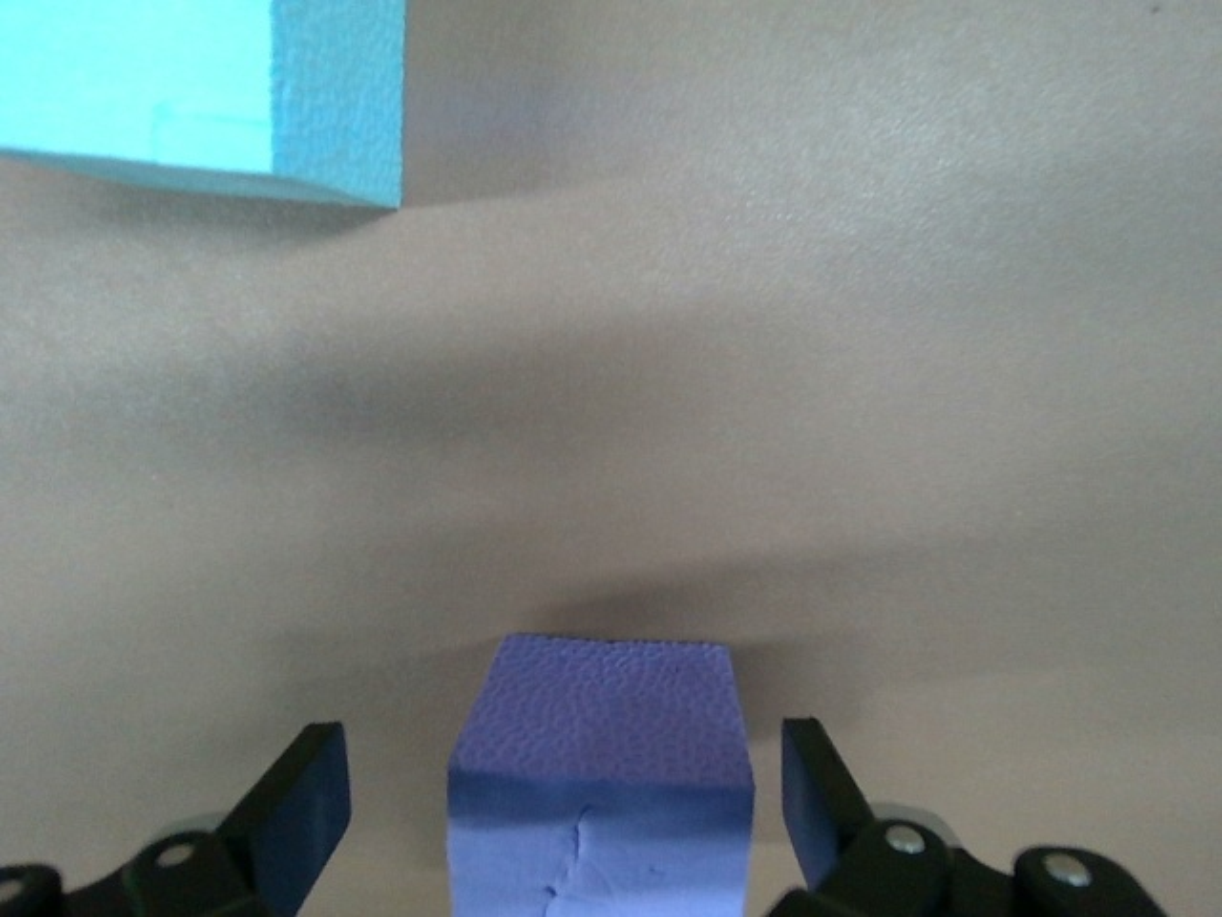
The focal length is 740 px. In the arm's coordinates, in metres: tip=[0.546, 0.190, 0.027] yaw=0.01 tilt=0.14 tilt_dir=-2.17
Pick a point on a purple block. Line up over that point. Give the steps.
Purple block: pixel (596, 774)
Going straight down, the gripper lands at: (566, 730)
Gap right in the picture ≈ 0.009 m
Gap up in the picture ≈ 0.013 m, after correcting for the viewing angle (in raw pixels, the point is below the landing spot)
Picture right, in the arm's axes = (cos(yaw), sin(yaw)) = (cos(0.01), sin(0.01)) = (1.000, 0.010)
Picture up, in the arm's axes = (-sin(yaw), cos(yaw)) = (-0.010, 1.000)
Move = gap right * picture right + gap up * picture up = 0.009 * (1.000, 0.010) + 0.013 * (-0.010, 1.000) = (0.009, 0.013) m
Goal = tip + move = (0.546, 0.190) + (0.009, 0.013) = (0.555, 0.203) m
Length of the move = sqrt(0.009^2 + 0.013^2) = 0.016 m
Already lined up (within 0.02 m)? 0.016 < 0.02, so yes
